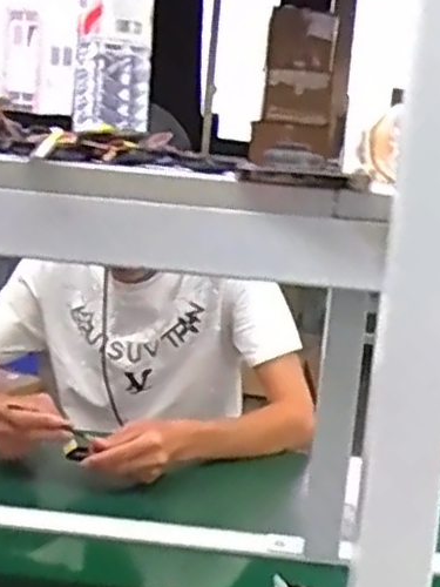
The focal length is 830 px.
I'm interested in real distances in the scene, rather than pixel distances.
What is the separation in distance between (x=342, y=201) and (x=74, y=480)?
0.699m

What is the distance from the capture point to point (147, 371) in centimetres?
127.2

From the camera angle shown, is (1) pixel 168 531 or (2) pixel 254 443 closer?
(1) pixel 168 531

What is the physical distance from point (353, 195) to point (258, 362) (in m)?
0.768

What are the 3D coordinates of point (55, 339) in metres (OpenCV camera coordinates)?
(-0.259, 0.072, 1.319)

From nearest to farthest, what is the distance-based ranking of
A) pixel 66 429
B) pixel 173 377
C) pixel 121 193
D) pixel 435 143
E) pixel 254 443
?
pixel 435 143 < pixel 121 193 < pixel 66 429 < pixel 254 443 < pixel 173 377

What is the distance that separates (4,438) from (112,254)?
24.87 inches

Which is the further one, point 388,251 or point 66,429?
point 66,429

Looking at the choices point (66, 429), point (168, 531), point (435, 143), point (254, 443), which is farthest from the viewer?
point (254, 443)

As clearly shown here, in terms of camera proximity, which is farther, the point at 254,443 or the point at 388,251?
the point at 254,443

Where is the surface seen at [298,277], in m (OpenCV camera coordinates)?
(0.044, -0.009, 0.457)

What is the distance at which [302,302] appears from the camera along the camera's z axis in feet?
3.886

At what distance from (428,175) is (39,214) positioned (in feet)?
0.700

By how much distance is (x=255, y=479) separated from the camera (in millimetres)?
1174

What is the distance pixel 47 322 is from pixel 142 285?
18.1 centimetres

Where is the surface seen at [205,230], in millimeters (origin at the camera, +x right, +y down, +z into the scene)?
(-8, -35, 455)

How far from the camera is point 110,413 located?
1.324 m

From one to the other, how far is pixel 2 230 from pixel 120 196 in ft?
0.226

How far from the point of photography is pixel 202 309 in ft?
4.074

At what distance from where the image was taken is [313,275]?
0.456m

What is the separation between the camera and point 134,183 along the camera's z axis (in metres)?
0.463

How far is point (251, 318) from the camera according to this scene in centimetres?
120.3

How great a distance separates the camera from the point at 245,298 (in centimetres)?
120.7
